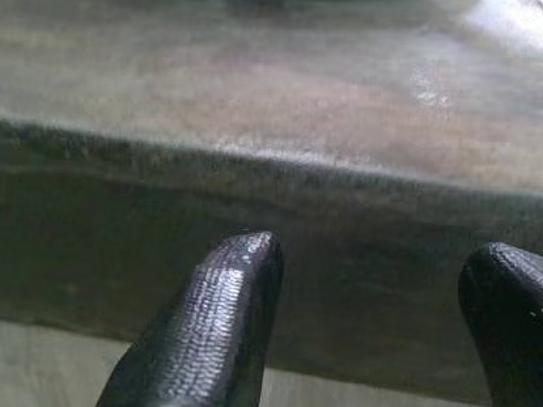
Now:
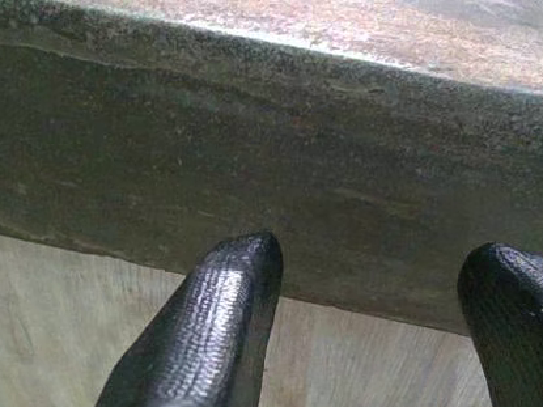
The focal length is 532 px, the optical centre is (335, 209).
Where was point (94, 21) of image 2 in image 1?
[138, 150]
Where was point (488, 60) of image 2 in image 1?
[499, 162]
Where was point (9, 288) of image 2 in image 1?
[54, 369]
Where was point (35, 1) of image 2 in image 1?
[87, 136]
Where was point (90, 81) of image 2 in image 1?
[135, 199]
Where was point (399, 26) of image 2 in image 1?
[414, 130]
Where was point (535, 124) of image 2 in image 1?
out of view
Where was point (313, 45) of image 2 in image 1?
[336, 161]
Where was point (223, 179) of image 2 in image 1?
hidden
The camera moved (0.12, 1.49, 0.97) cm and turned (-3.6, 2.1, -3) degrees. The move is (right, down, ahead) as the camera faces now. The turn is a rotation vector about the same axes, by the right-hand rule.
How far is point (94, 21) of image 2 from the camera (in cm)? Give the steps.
In image 1: (138, 150)
Lens distortion: small
With the camera's turn undone = (138, 150) rotated by (3.6, -2.1, 3) degrees = (118, 104)
Parallax in y = 104 - 21 = 83 px
Pixels from centre = 104 - 209 = -105 px
Depth = (focal length * move down - pixels from centre * move ahead) / parallax = (532 * 1.49 - (-105) * 0.97) / 83 = (792.68 - (-101.85)) / 83 = 894.53 / 83 = 10.8 cm
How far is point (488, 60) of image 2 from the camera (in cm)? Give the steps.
In image 1: (499, 162)
Lens distortion: small
With the camera's turn undone = (499, 162) rotated by (3.6, -2.1, 3) degrees = (482, 137)
Parallax in y = 137 - 60 = 77 px
Pixels from centre = 137 - 209 = -72 px
Depth = (focal length * move down - pixels from centre * move ahead) / parallax = (532 * 1.49 - (-72) * 0.97) / 77 = (792.68 - (-69.84)) / 77 = 862.52 / 77 = 11.2 cm
